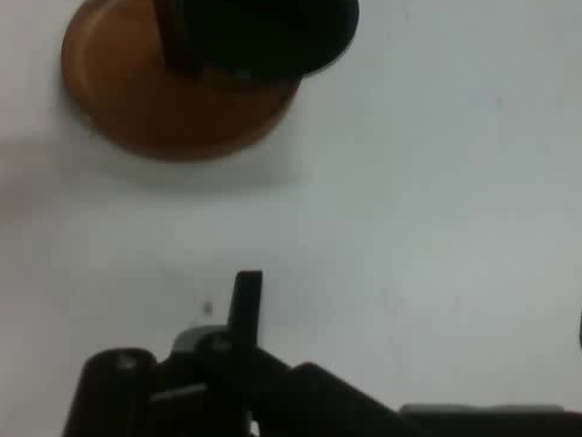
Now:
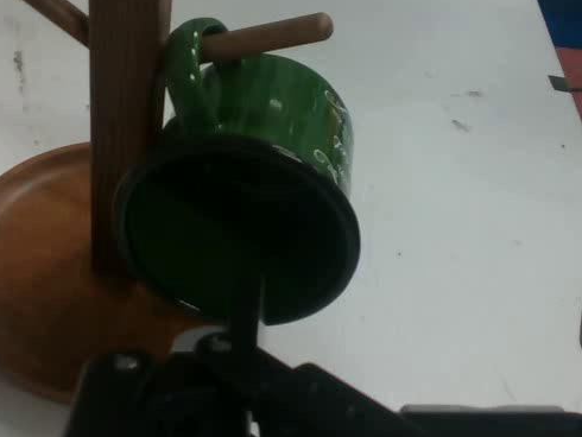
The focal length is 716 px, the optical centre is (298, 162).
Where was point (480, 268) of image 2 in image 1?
[479, 12]
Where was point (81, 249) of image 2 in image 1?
[155, 53]
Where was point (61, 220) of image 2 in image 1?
[134, 33]
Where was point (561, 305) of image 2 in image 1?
[549, 29]
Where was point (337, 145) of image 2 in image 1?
out of view
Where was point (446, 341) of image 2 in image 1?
[453, 74]
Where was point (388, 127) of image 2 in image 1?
out of view
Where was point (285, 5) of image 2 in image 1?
out of view
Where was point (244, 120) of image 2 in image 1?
out of view
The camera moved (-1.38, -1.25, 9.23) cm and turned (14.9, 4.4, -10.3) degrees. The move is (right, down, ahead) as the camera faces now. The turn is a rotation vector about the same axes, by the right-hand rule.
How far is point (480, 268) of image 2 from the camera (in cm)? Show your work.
Match in image 1: (479, 12)
Lens distortion: small
With the camera's turn undone = (479, 12) rotated by (-14.9, -4.4, 10.3) degrees = (426, 229)
Disparity in x = 426 − 480 = -54 px
Pixels from centre = 426 − 298 = 128 px
Depth = (focal length × move right − pixels from centre × move ahead) ÷ disparity = (716 × (-1.38) − 128 × 9.23) ÷ (-54) = (-988.08 − 1181.44) ÷ (-54) = -2169.52 ÷ (-54) = 40.2 cm
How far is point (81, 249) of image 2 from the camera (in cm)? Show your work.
Match in image 1: (155, 53)
Lens distortion: small
With the camera's turn undone = (155, 53) rotated by (-14.9, -4.4, 10.3) degrees = (104, 210)
Disparity in y = 210 − 249 = -39 px
Pixels from centre = 210 − 162 = 48 px
Depth = (focal length × move down − pixels from centre × move ahead) ÷ disparity = (716 × (-1.25) − 48 × 9.23) ÷ (-39) = (-895 − 443.04) ÷ (-39) = -1338.04 ÷ (-39) = 34.3 cm
